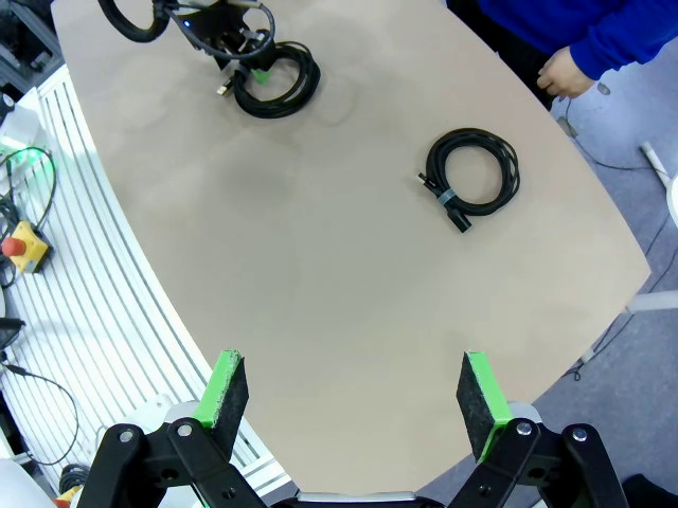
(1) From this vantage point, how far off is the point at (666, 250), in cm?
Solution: approx. 135.6 cm
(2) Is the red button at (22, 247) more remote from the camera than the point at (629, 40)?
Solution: yes
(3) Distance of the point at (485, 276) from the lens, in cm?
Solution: approx. 46.2 cm
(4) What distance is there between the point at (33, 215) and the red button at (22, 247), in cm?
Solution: approx. 12.5 cm
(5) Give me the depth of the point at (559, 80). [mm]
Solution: approx. 562 mm
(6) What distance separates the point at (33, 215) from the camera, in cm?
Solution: approx. 63.5 cm
